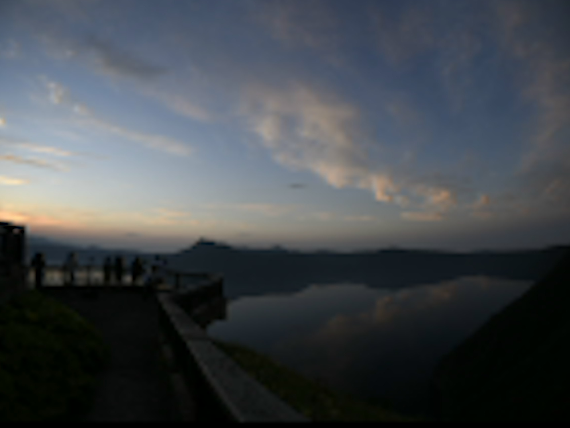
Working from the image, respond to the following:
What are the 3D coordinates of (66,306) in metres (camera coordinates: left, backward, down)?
(5.31, -8.38, 2.24)

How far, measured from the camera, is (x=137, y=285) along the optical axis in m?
18.5

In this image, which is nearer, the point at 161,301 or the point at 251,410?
the point at 251,410

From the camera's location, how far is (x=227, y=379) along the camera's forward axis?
3.80 meters

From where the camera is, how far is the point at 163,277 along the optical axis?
18.1m

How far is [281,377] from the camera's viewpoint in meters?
14.0

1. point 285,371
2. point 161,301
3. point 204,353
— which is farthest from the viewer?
point 285,371

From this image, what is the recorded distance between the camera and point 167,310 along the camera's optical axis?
7995 mm

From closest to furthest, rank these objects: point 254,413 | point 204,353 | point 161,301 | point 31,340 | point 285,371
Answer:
point 254,413
point 204,353
point 31,340
point 161,301
point 285,371

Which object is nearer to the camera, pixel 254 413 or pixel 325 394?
pixel 254 413

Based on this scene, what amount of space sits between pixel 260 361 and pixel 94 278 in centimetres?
987

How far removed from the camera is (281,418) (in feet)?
9.70

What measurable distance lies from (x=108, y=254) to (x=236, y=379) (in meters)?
16.6

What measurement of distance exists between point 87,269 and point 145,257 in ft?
11.2

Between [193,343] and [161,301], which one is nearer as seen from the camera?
[193,343]

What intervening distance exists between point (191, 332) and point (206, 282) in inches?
363

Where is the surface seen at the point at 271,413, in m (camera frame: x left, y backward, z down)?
(0.12, -3.03, 1.70)

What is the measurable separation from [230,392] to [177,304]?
7.26 m

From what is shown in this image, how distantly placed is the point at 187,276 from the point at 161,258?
1.56 metres

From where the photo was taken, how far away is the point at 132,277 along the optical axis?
18233mm

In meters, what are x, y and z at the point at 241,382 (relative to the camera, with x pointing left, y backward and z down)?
(0.47, -3.77, 1.79)

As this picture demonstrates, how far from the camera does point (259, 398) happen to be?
337 centimetres

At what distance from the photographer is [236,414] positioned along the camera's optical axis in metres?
2.96
